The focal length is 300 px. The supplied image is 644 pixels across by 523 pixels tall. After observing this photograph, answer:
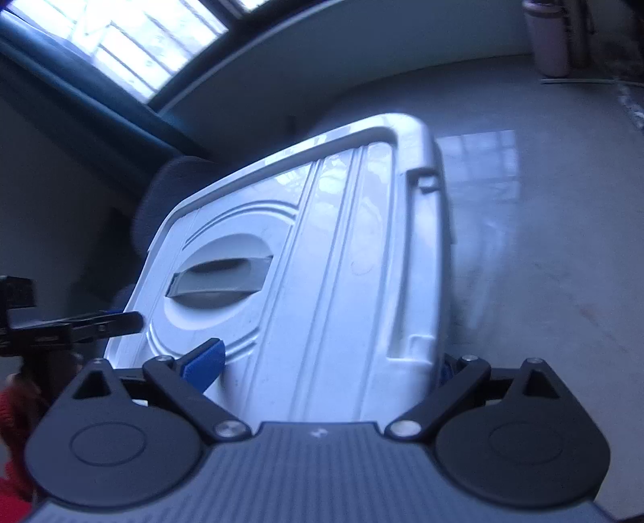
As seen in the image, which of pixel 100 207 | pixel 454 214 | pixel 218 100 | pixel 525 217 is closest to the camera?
pixel 525 217

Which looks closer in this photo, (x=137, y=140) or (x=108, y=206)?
(x=137, y=140)

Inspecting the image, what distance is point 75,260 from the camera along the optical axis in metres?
1.16

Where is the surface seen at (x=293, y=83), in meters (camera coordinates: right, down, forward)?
(-0.067, -0.452, 0.620)

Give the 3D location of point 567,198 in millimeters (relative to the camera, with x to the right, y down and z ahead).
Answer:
(261, -77, 231)

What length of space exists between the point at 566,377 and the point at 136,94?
133.8 centimetres

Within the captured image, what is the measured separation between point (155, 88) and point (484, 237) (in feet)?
3.76

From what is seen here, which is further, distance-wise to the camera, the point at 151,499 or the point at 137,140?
the point at 137,140

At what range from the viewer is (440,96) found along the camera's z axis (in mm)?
412

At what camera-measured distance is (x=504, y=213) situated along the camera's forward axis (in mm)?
271

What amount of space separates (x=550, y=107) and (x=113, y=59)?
128.2cm

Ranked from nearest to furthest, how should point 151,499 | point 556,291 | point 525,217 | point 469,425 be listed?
1. point 151,499
2. point 469,425
3. point 556,291
4. point 525,217

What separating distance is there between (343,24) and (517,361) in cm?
63.6

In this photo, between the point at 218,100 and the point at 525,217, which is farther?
the point at 218,100

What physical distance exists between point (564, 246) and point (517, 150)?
0.475 ft

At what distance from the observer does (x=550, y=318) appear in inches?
7.98

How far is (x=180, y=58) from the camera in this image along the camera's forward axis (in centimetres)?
69.9

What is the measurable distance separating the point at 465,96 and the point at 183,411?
1.702ft

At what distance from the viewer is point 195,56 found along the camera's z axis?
0.66 m

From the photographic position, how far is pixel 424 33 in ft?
1.38

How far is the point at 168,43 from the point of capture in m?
0.64

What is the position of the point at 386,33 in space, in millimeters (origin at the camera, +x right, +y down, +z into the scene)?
(130, -473, 446)

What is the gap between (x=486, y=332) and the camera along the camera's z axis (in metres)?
0.23
